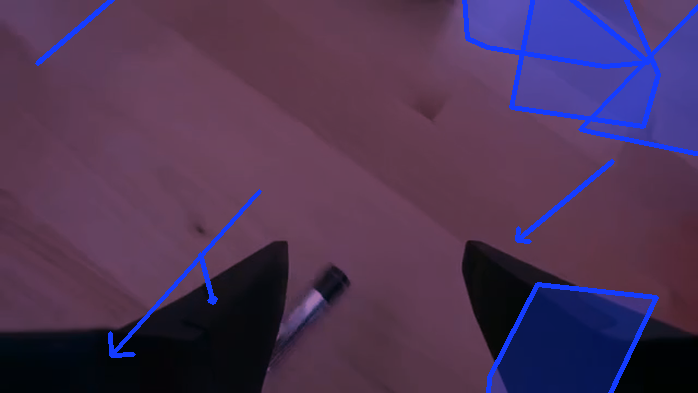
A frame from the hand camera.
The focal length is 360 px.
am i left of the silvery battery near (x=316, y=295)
No.
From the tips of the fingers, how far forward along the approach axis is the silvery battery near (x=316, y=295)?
19 mm.
